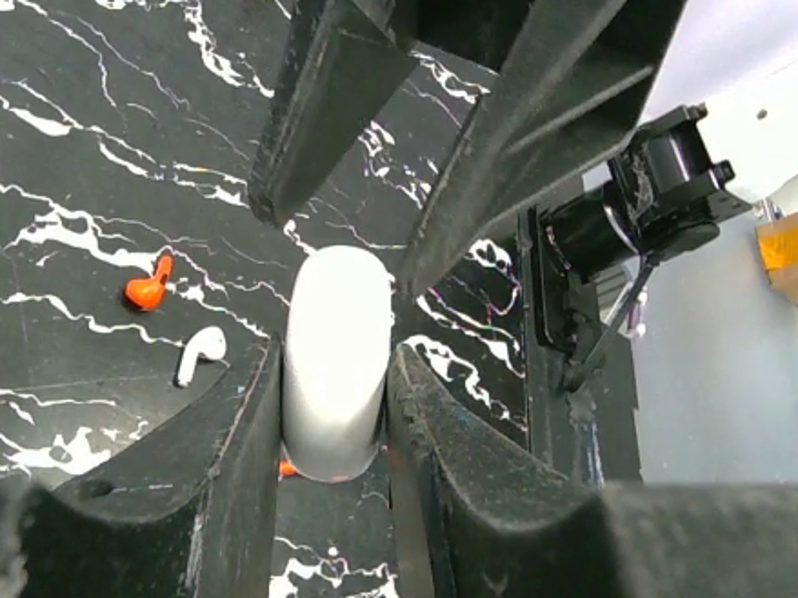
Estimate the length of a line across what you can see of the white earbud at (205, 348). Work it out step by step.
True span ≈ 2.8 cm
Edges: (178, 370), (224, 335)
Apparent span = √((224 - 178)² + (370 - 335)²) = 58 px
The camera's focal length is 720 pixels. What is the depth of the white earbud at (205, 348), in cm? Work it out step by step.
Distance from the camera = focal length · true span / apparent span = 720 · 2.8 / 58 = 34.8 cm
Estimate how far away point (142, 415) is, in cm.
31.3
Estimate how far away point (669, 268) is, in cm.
70.2
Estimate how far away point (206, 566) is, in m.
0.07
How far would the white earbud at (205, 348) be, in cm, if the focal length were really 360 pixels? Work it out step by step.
Distance from the camera = focal length · true span / apparent span = 360 · 2.8 / 58 = 17.4 cm
